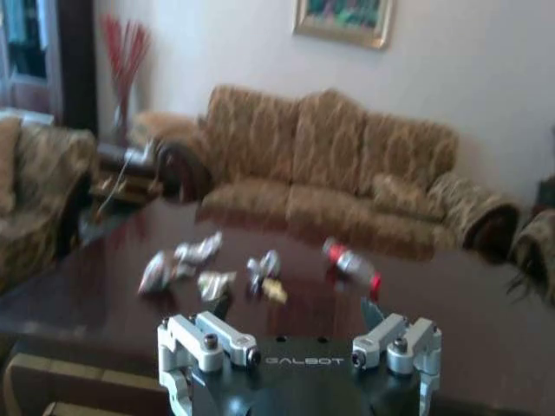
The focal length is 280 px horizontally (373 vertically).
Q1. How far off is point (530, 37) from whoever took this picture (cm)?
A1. The camera is 227.9 centimetres from point (530, 37).

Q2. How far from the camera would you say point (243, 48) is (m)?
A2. Around 2.468 metres.

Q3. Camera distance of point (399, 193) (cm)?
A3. Approximately 189.2 centimetres.

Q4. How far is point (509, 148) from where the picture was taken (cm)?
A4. Around 243.5 centimetres.

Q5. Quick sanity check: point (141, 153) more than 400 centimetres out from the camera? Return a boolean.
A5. false

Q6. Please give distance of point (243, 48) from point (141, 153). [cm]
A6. Straight line: 114.1 centimetres.

